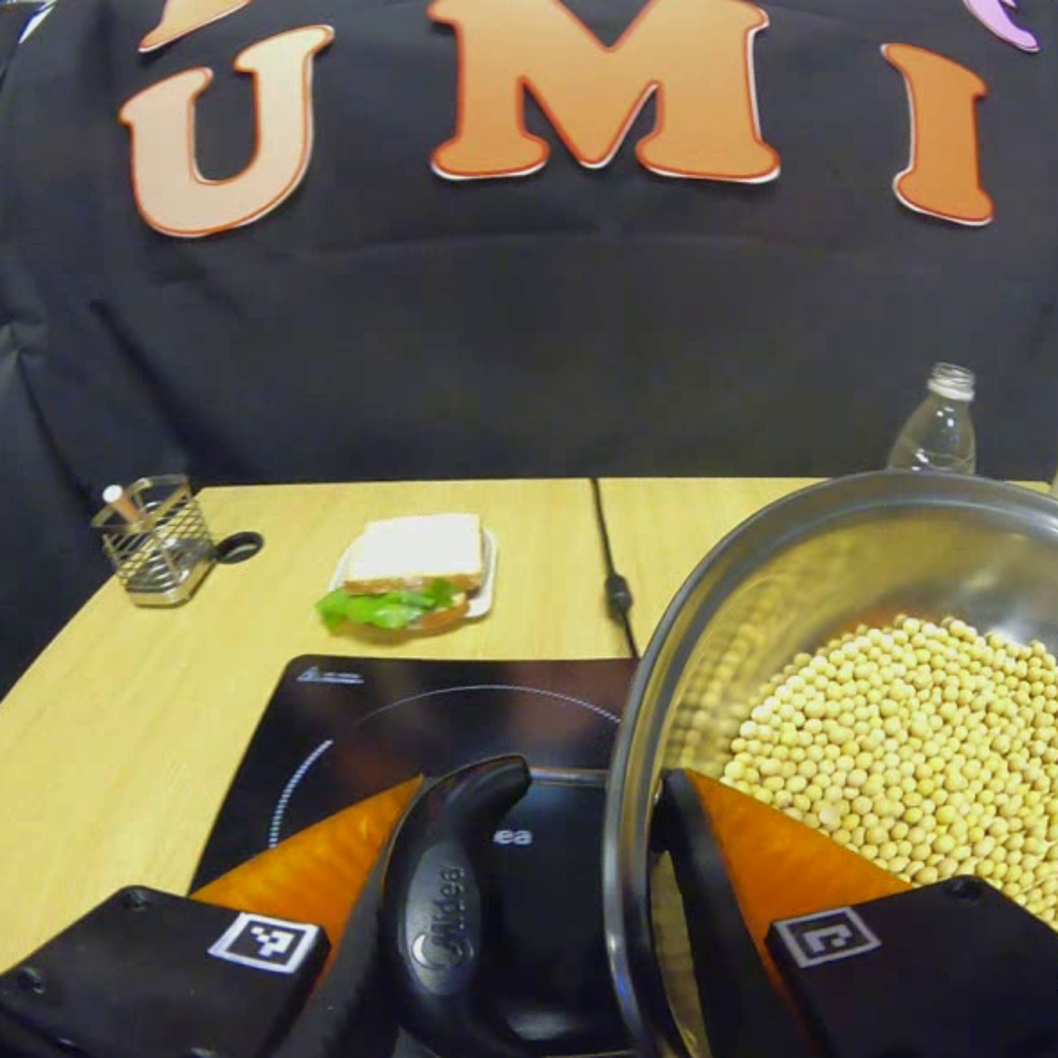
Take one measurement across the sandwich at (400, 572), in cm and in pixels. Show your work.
Actual size: about 11.0 cm
Edges: (343, 572), (487, 572)
Apparent size = 487 - 343 = 144 px
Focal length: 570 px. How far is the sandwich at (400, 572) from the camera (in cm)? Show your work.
Depth = focal length * actual size / apparent size = 570 * 11.0 / 144 = 43.5 cm
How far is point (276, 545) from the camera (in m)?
0.512
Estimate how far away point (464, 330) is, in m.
0.559
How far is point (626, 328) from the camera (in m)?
0.547
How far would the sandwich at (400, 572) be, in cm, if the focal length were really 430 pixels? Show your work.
Depth = focal length * actual size / apparent size = 430 * 11.0 / 144 = 32.8 cm
